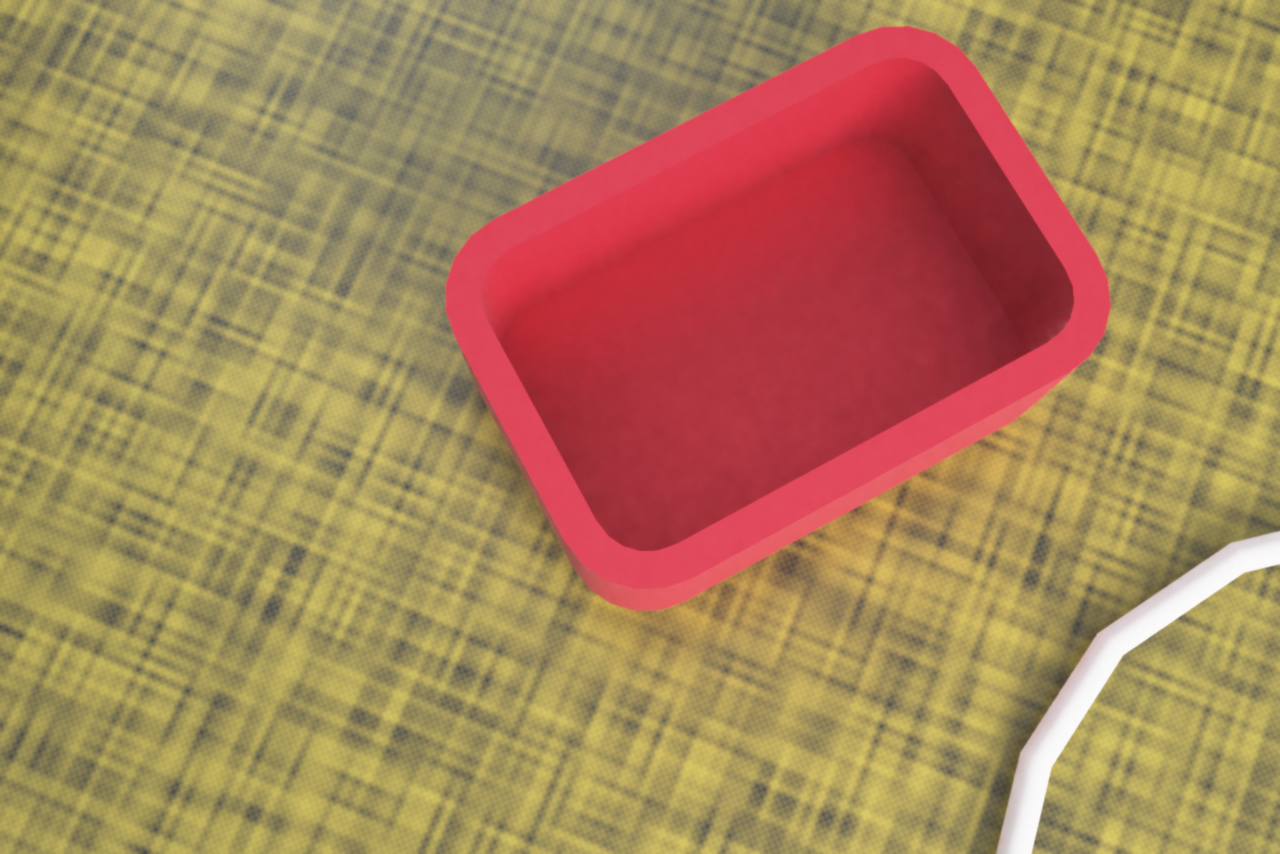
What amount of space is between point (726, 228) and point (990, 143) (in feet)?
0.17

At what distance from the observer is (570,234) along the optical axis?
0.24 metres

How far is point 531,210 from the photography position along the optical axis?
0.24 metres

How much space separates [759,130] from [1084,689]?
0.365 ft

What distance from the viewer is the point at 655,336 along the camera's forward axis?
0.880ft

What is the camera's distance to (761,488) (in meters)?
0.26

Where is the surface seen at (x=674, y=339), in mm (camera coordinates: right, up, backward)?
(6, 16, -268)

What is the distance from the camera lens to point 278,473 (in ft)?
0.87

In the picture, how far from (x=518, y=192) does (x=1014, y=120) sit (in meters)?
0.10

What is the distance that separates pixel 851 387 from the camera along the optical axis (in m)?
0.27

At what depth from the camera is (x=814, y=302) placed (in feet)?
0.89

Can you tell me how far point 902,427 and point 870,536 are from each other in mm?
38

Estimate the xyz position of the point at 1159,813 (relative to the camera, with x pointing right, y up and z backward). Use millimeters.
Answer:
(90, -67, -253)

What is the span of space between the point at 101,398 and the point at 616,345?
95 millimetres

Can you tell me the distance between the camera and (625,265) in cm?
27.1

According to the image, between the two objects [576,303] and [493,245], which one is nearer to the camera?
[493,245]

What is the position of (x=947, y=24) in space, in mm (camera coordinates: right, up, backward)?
(60, 79, -285)

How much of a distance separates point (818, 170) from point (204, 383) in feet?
0.40

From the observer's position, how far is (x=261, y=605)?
0.854ft

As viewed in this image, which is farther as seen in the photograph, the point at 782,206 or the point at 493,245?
the point at 782,206

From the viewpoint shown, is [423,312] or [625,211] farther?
[423,312]
